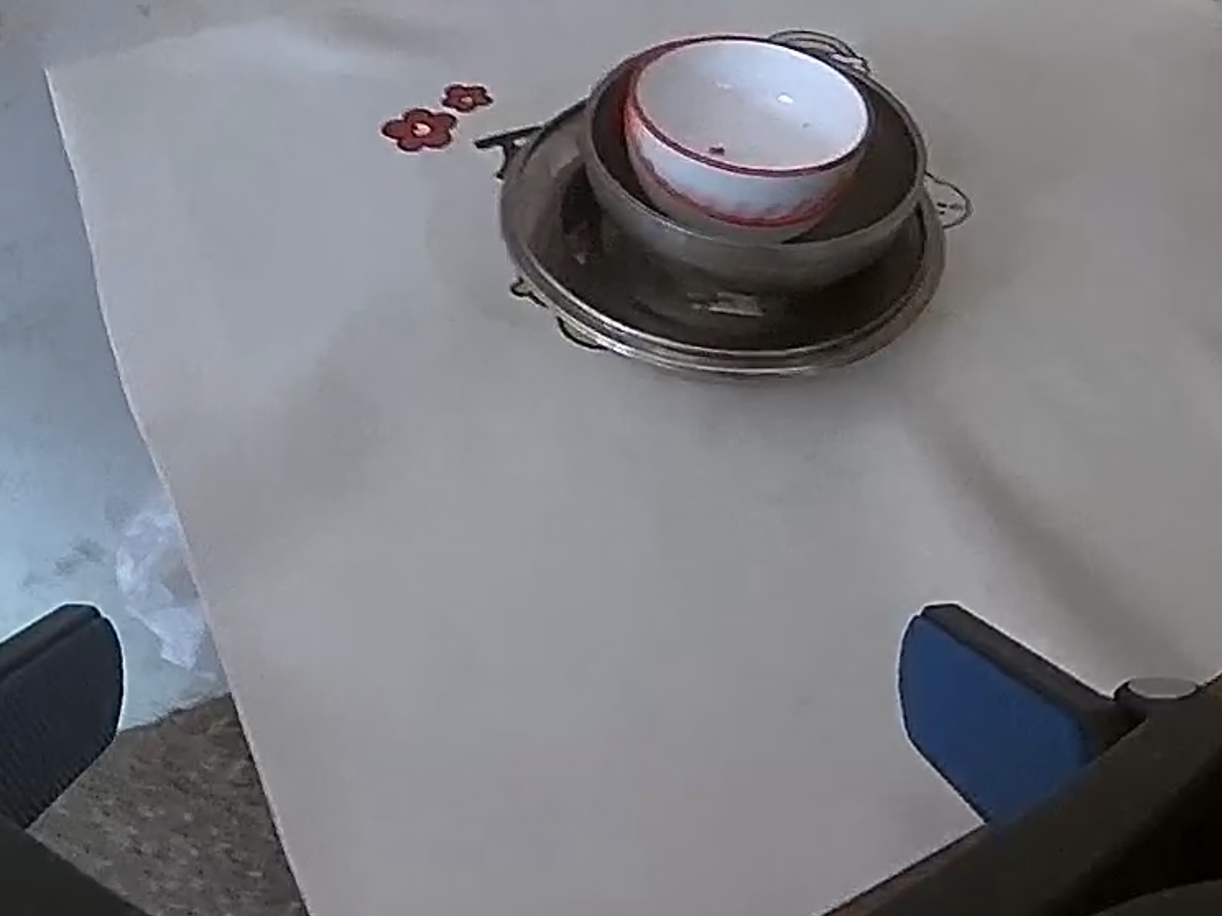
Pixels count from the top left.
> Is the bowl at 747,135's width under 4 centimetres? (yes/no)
no
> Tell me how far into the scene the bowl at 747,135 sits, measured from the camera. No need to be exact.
approx. 45 centimetres
